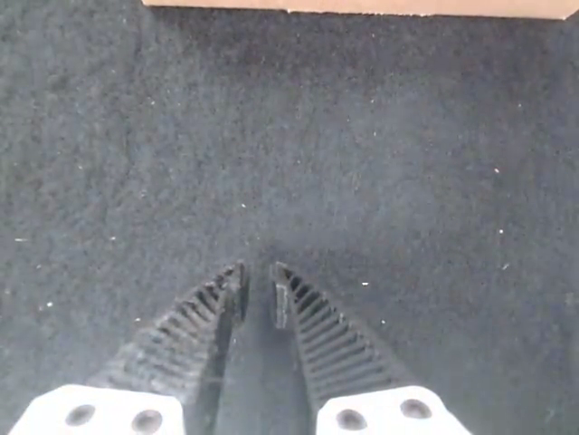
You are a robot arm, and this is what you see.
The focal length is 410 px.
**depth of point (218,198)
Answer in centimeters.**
14.7 cm

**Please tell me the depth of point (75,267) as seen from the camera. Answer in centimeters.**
14.5 cm

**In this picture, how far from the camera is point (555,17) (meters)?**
0.151 m

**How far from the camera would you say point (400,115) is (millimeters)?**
150 mm

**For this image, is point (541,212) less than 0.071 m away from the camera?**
No

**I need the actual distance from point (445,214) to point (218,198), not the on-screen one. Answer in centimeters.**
8.2 cm

